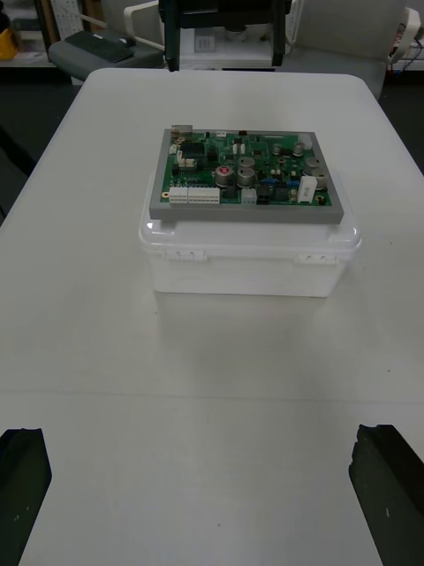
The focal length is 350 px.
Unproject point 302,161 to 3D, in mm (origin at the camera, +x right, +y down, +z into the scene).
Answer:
(106, -136, 391)

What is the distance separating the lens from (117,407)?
362 mm

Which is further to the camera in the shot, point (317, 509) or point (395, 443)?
point (317, 509)

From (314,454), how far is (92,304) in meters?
0.31

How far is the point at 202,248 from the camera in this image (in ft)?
1.21

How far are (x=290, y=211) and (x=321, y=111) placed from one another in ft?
1.97

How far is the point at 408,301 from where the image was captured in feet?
1.50

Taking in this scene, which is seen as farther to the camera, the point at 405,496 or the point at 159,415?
the point at 159,415

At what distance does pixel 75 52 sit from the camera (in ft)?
5.29

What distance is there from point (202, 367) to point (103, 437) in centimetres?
12.4

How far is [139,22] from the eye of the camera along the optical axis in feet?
5.16

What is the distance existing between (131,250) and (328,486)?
14.81 inches

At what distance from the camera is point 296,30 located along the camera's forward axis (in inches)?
62.20

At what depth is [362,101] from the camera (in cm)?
85.0

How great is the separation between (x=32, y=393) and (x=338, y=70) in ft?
6.08

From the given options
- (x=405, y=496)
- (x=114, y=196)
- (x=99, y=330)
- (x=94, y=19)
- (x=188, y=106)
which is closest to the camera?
(x=405, y=496)

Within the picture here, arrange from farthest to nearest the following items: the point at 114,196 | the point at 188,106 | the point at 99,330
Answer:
the point at 188,106
the point at 114,196
the point at 99,330

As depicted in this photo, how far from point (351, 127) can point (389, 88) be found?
7.255 feet

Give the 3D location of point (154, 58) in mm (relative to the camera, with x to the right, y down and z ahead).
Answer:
(-257, -1042, 1605)

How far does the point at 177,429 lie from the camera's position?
1.143 ft

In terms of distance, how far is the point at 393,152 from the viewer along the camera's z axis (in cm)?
69.6

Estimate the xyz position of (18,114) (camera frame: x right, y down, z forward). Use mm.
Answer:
(-1176, -1030, 2112)

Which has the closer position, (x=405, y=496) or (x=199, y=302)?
(x=405, y=496)
